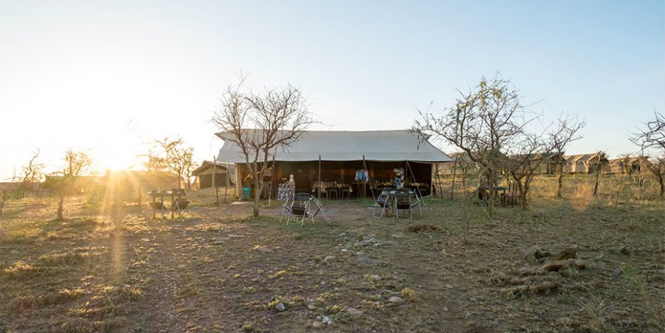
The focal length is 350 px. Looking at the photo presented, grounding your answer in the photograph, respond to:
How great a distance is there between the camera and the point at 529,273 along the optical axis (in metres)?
4.47

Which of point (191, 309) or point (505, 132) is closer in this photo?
point (191, 309)

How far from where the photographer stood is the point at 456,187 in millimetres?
22906

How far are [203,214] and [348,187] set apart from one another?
7.41m

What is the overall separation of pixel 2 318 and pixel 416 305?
12.9 feet

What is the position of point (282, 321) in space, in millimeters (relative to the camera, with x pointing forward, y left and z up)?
(3268, 462, -1431)

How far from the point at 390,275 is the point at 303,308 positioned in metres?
1.43

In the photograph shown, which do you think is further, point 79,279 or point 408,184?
point 408,184

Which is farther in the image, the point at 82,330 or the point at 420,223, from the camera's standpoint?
the point at 420,223

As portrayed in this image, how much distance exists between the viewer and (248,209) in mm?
12570

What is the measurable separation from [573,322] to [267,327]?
2.74 m

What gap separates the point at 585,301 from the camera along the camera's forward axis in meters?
3.64

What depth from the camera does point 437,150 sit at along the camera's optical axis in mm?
17547

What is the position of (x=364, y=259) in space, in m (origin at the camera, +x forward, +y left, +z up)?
(5.33, -0.48, -1.40)

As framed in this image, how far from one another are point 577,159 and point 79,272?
52.6 metres

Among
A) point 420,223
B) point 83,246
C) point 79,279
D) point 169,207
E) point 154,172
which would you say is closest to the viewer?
point 79,279

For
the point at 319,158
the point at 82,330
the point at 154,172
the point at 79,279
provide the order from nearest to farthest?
1. the point at 82,330
2. the point at 79,279
3. the point at 319,158
4. the point at 154,172

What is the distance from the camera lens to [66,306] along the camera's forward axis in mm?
3576

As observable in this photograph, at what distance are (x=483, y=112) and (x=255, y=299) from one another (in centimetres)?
813

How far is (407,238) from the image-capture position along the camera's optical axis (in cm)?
694

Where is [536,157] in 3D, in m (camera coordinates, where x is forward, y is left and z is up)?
(11.37, -6.54, 0.29)

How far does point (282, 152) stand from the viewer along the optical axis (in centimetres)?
1627

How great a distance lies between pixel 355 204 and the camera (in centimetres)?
1419
